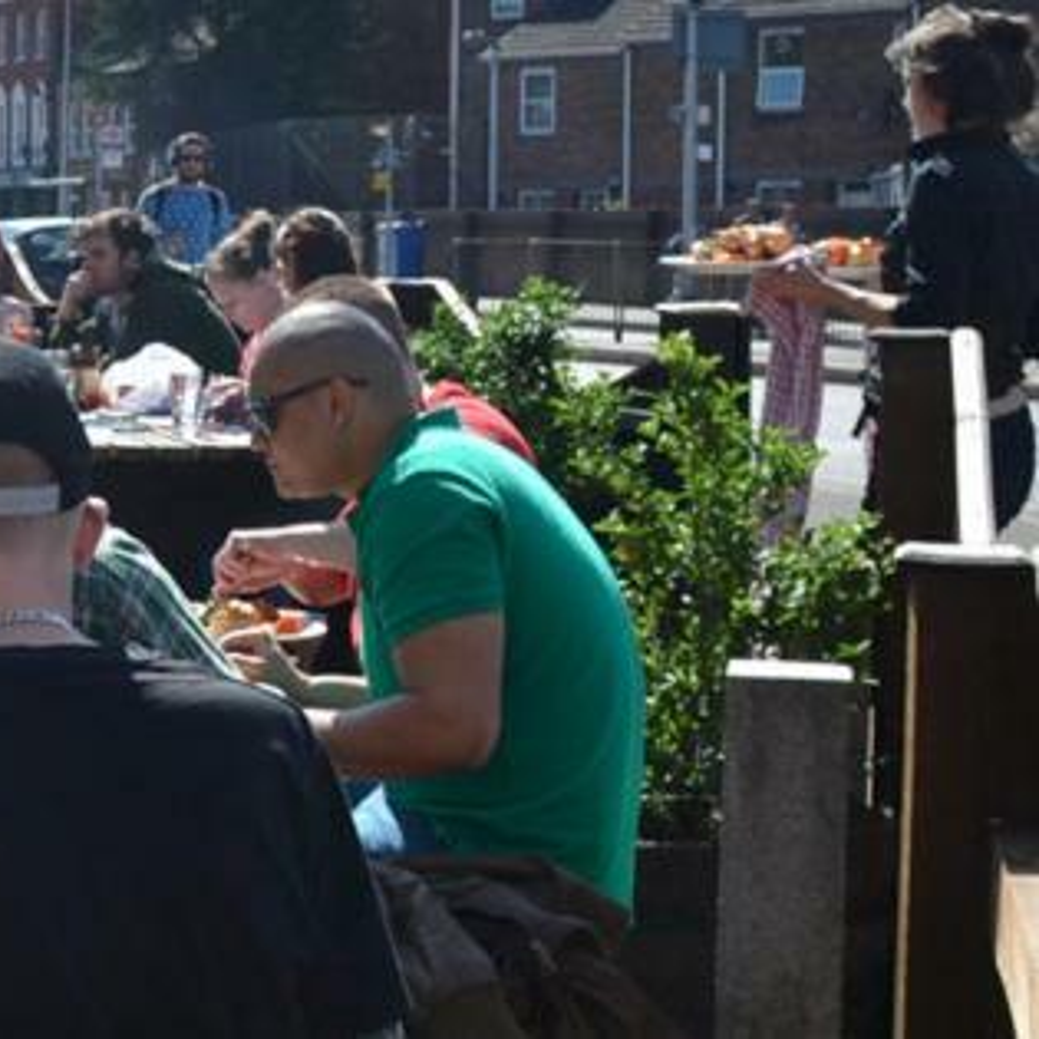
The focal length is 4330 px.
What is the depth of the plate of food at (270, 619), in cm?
851.9
